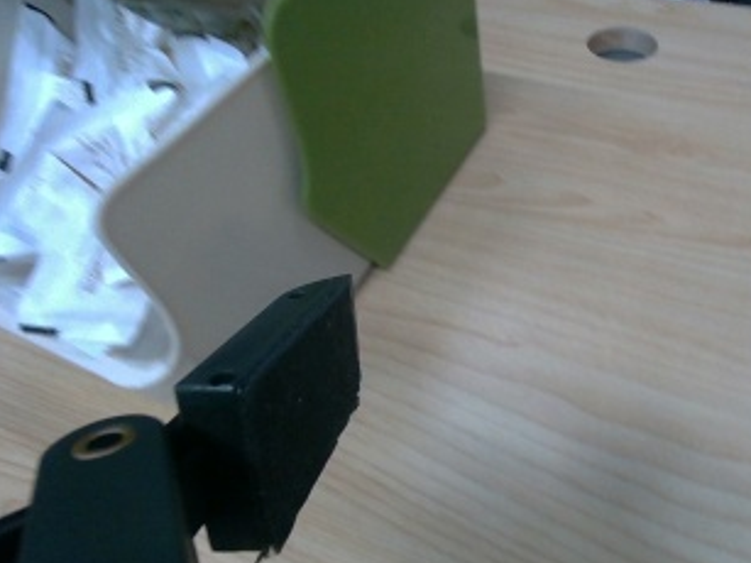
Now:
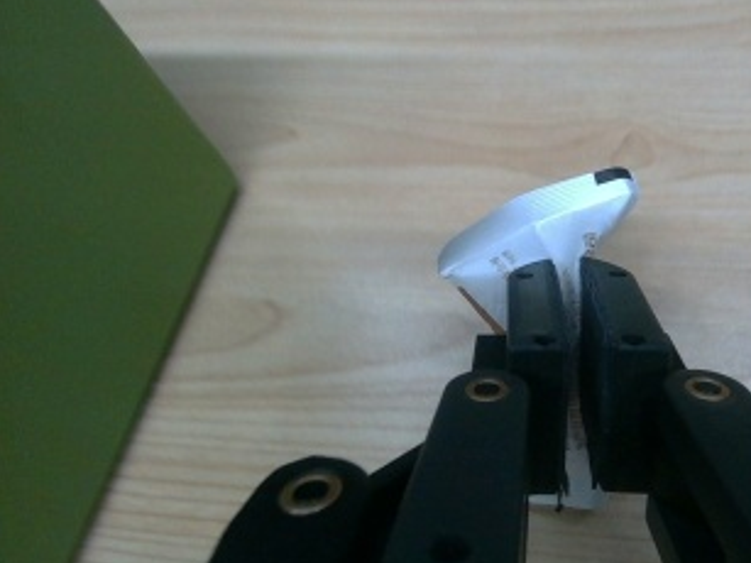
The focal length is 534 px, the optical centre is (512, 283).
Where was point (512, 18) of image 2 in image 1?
[636, 80]
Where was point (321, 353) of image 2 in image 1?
[516, 197]
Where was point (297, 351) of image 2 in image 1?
[505, 194]
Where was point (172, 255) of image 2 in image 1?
[461, 142]
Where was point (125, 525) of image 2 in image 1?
[425, 236]
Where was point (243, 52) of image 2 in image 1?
[490, 70]
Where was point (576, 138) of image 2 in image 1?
[656, 139]
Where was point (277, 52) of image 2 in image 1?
[508, 73]
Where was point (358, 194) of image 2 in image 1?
[542, 142]
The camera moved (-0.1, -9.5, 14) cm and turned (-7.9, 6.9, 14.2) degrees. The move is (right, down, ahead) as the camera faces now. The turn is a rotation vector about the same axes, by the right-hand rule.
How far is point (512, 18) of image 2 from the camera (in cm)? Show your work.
Match in image 1: (636, 80)
Lens distortion: small
Without the rotation = (636, 80) rotated by (7.9, -6.9, -14.2) degrees = (511, -23)
Disparity in y = -23 - 18 = -41 px
Pixels from centre = -23 - 283 = -306 px
Depth = (focal length · move down - pixels from centre · move ahead) / disparity = (534 · (-9.5) - (-306) · 14) / (-41) = (-5073 - (-4284)) / (-41) = -789 / (-41) = 19.2 cm
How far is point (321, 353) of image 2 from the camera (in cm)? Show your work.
Match in image 1: (516, 197)
Lens distortion: small
Without the rotation = (516, 197) rotated by (7.9, -6.9, -14.2) degrees = (420, 129)
Disparity in y = 129 - 353 = -224 px
Pixels from centre = 129 - 283 = -154 px
Depth = (focal length · move down - pixels from centre · move ahead) / disparity = (534 · (-9.5) - (-154) · 14) / (-224) = (-5073 - (-2156)) / (-224) = -2917 / (-224) = 13.0 cm
